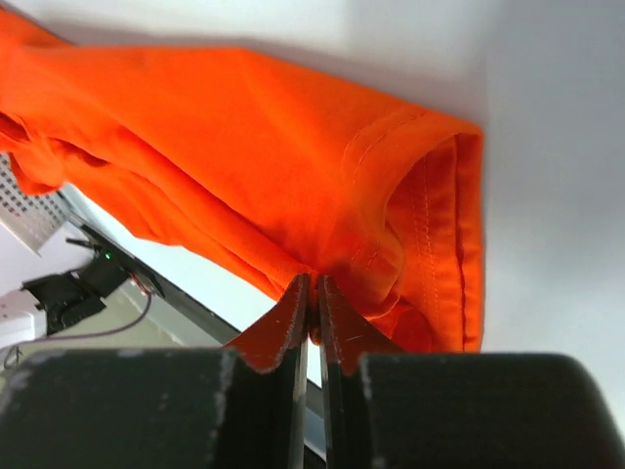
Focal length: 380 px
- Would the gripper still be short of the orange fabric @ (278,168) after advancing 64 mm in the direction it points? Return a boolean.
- False
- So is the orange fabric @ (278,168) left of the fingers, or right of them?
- Left.
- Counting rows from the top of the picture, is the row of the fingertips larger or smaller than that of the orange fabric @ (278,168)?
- Larger.
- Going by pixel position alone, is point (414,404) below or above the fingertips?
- Below.
